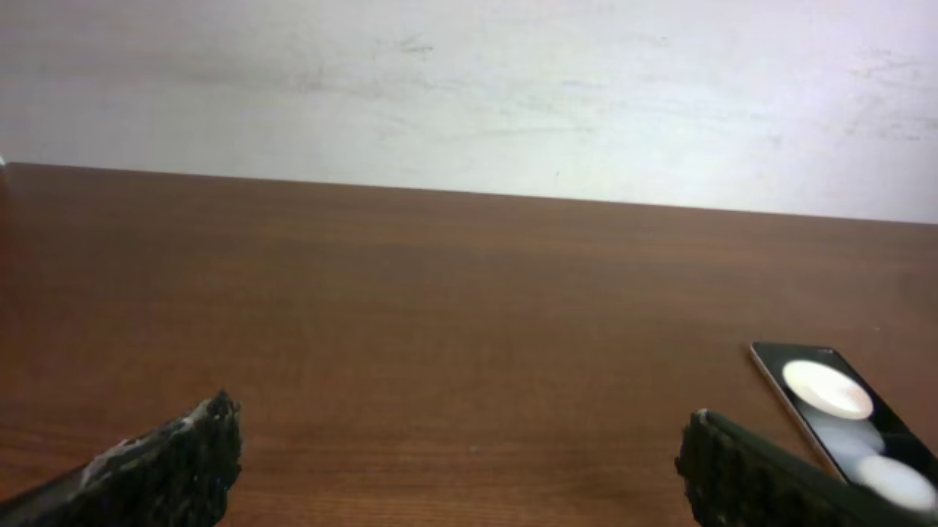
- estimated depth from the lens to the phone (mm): 311
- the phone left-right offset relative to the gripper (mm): right 259
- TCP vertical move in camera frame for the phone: down
